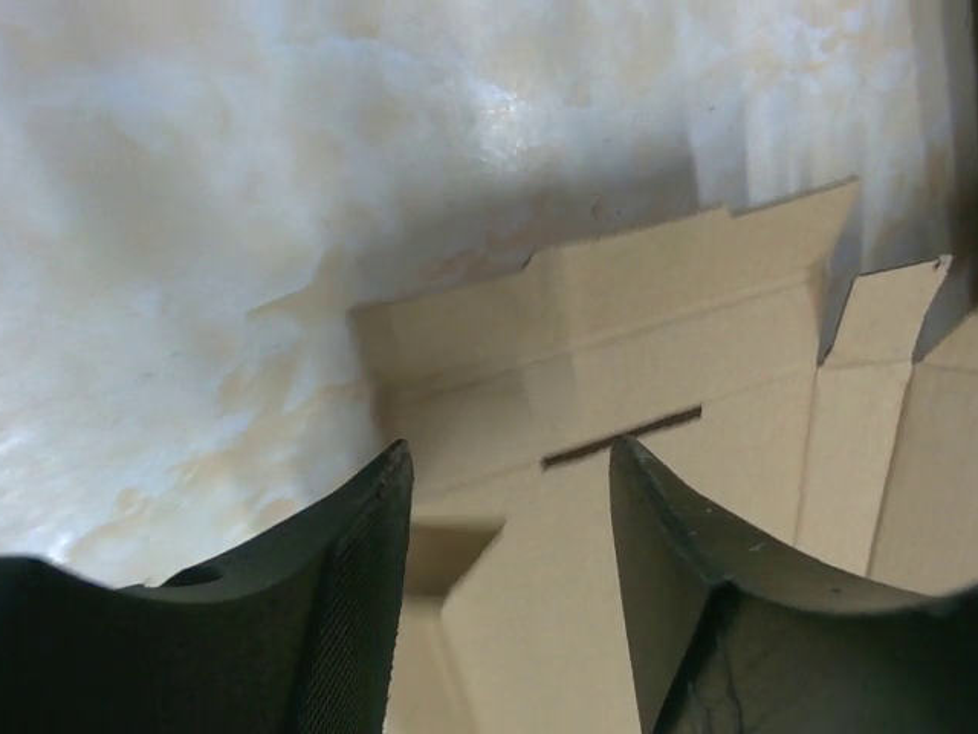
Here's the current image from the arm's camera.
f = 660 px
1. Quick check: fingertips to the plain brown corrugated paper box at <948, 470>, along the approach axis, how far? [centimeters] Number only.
4
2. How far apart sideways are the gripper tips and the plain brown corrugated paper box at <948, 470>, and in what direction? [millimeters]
150 right
